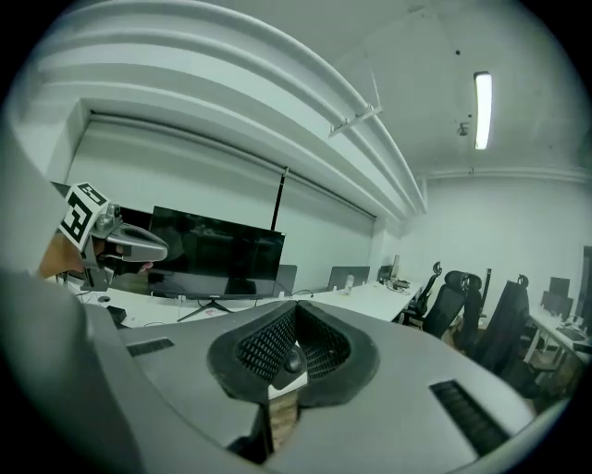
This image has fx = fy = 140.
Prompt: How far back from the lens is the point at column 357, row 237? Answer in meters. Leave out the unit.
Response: 1.946

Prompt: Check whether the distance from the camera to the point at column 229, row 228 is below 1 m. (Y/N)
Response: Y

